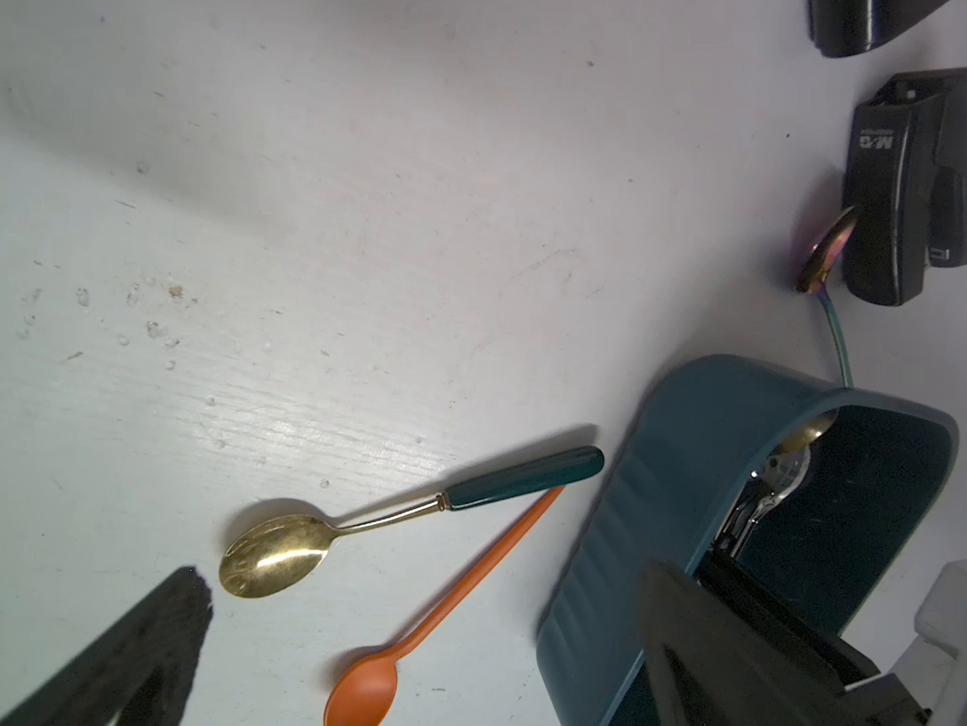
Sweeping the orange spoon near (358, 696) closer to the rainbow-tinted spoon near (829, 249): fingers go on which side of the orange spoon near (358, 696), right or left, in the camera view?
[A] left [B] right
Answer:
[A] left
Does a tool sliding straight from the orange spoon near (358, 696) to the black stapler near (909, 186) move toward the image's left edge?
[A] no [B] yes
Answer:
[A] no
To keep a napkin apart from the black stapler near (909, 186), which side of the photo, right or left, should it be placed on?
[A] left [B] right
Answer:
[A] left
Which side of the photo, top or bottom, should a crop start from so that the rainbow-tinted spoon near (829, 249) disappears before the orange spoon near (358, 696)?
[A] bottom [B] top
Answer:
[B] top
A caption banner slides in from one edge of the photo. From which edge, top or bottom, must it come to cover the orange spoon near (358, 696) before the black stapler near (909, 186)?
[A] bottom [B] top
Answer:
[A] bottom
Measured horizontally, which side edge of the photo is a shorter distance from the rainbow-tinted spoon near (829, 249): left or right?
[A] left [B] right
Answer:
[B] right
